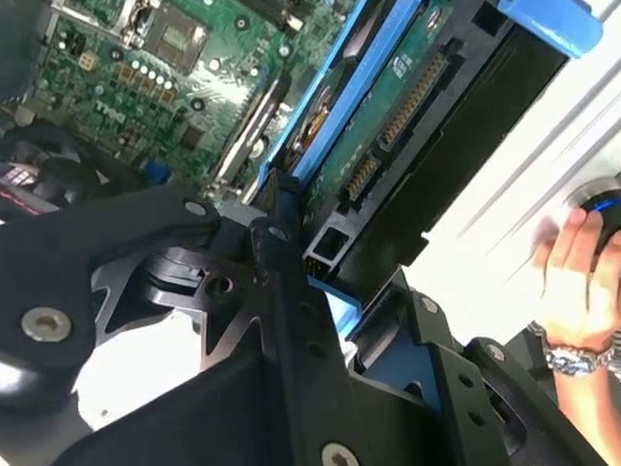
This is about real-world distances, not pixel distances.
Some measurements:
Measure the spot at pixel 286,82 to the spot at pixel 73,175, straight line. 16.4 centimetres
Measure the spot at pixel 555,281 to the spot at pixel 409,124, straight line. 40.2 centimetres
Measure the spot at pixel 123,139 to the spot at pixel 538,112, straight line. 36.0 centimetres
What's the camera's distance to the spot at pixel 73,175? 34.4 centimetres
